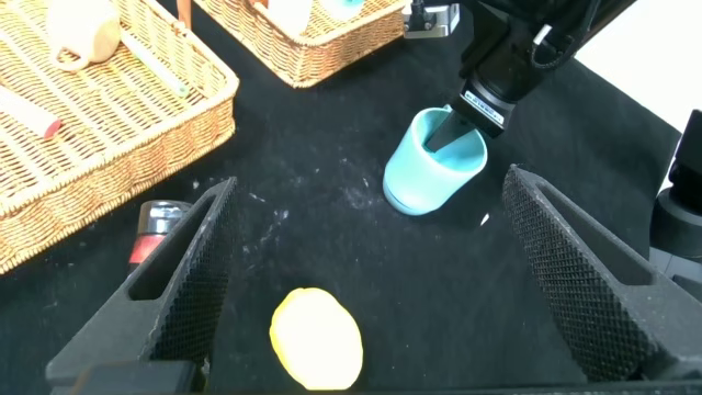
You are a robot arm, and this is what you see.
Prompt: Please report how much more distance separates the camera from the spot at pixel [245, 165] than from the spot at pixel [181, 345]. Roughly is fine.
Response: around 11 in

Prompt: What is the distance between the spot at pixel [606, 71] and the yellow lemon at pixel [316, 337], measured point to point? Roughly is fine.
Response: around 30 in

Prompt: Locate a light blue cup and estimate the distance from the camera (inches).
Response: [432, 165], 12 in

